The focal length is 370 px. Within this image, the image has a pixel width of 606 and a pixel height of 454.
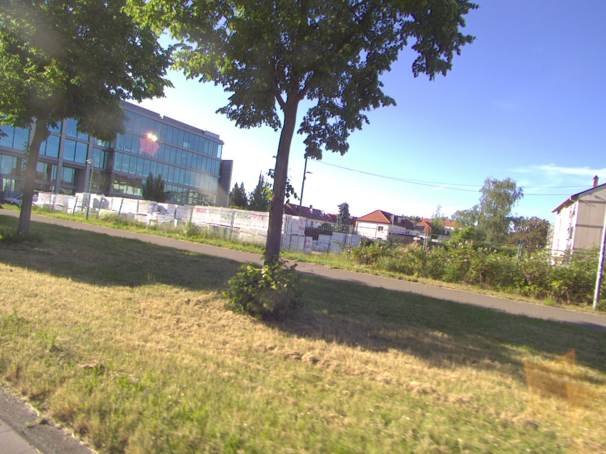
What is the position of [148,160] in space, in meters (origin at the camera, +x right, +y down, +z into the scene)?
(-27.45, -11.42, 66.15)

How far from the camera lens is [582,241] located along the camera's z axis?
44.9 metres

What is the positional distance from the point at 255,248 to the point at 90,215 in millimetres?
17033

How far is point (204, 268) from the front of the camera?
456 inches

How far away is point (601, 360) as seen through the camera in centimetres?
627

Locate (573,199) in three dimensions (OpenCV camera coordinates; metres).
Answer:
(34.27, -3.33, 48.27)

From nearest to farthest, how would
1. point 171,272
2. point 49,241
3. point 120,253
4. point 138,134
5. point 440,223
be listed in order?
point 171,272, point 120,253, point 49,241, point 440,223, point 138,134

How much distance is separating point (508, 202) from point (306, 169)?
29979mm

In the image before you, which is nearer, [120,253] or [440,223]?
[120,253]

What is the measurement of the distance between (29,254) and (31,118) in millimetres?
5156

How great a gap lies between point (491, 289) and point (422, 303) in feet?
20.2

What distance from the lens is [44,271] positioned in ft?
27.0

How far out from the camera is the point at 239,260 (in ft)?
51.2

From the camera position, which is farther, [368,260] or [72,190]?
[72,190]

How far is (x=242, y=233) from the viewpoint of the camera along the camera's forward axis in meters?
21.3

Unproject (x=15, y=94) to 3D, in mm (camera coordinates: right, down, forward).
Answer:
(-8249, -3670, 10648)

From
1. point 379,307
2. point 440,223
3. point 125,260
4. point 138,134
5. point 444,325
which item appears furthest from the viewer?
point 138,134

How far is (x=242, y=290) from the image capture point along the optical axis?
6466mm

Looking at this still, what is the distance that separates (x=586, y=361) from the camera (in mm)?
6228

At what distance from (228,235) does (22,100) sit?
12604 mm

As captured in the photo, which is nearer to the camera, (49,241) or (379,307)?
(379,307)

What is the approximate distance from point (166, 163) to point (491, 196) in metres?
54.0

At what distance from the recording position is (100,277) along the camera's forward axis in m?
8.51
